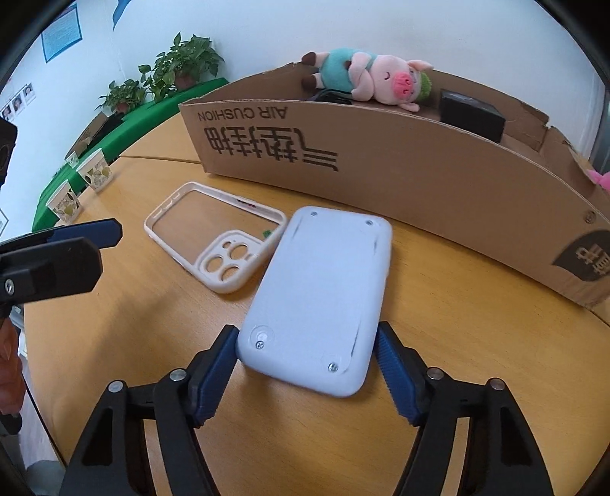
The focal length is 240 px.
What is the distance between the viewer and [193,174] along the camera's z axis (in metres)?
0.243

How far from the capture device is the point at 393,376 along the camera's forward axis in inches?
3.20

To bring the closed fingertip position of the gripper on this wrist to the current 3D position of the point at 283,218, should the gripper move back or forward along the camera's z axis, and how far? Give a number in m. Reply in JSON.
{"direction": "forward", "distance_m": 0.031}

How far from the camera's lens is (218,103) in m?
0.136

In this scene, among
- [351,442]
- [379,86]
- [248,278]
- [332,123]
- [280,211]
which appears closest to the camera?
[351,442]

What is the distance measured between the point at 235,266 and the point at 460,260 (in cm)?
15.6

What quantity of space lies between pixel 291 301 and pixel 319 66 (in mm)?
366

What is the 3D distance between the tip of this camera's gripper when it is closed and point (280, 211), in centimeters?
8.5

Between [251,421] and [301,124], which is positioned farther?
[301,124]

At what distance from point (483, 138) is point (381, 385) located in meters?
0.134

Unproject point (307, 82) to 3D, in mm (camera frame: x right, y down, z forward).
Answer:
(2, -283, 284)

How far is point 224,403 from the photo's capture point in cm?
10.5

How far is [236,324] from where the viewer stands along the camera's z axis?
0.132 m

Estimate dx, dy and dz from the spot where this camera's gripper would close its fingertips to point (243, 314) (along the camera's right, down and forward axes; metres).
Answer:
(-0.038, -0.007, 0.006)

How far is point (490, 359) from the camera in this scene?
96 millimetres

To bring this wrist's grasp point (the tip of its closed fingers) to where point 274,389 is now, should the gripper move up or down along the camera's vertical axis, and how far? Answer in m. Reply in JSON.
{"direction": "down", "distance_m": 0.028}

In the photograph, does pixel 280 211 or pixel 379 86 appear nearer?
pixel 280 211

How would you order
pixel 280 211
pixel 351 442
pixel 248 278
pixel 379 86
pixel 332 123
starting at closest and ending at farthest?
pixel 351 442
pixel 332 123
pixel 248 278
pixel 280 211
pixel 379 86

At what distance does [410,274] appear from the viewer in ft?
0.447

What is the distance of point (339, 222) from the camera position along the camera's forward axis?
0.132 meters

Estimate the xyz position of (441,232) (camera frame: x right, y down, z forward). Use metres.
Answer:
(0.093, -0.022, 0.141)

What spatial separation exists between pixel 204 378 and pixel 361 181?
140mm

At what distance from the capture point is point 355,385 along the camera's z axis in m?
0.089

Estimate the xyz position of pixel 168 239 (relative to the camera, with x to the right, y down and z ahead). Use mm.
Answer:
(-122, -23, 183)

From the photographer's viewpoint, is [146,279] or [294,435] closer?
[294,435]

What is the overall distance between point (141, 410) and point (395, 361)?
97 millimetres

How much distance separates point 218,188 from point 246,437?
211 millimetres
